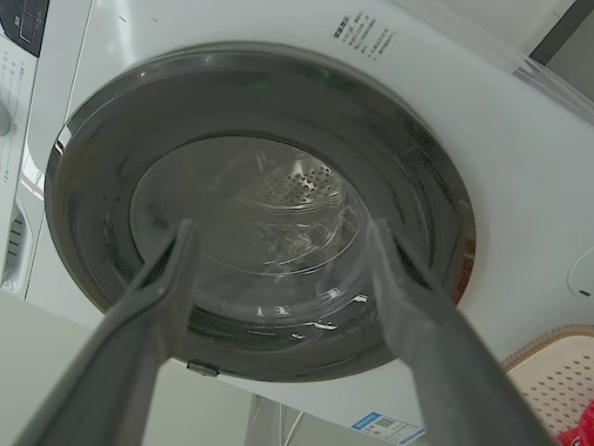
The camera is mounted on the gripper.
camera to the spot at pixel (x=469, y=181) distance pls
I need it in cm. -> approx. 46 centimetres
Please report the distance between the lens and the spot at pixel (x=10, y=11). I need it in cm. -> approx. 38 centimetres
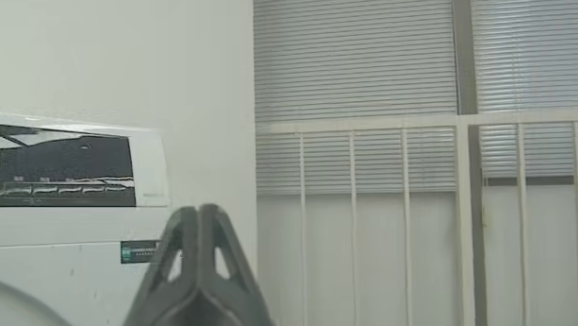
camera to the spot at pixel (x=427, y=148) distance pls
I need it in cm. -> approx. 160 centimetres
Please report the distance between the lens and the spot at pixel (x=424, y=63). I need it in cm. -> approx. 160 centimetres
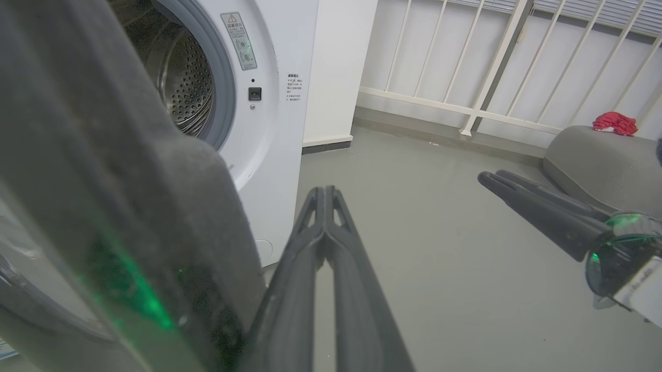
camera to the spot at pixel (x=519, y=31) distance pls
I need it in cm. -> approx. 116 centimetres
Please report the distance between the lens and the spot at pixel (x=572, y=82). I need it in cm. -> approx. 119 centimetres
